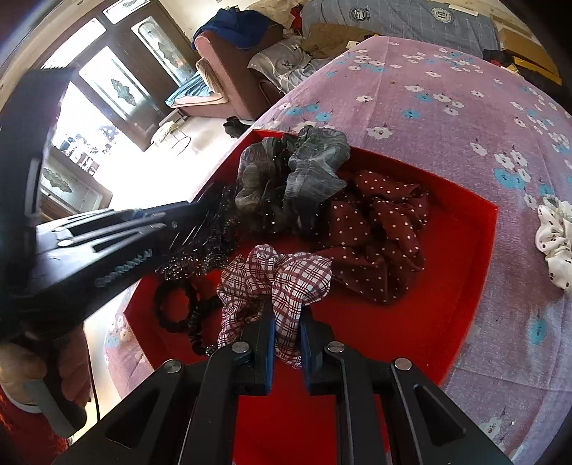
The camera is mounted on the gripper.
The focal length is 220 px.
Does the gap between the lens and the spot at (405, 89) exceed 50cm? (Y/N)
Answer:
N.
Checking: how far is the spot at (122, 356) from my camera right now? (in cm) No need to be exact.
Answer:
Looks like 19cm.
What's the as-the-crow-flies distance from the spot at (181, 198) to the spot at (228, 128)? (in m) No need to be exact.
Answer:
0.69m
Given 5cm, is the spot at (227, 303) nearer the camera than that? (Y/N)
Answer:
N.
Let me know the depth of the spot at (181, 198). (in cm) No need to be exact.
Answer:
Its depth is about 161cm.
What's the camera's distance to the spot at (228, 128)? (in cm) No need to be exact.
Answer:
156cm, roughly.
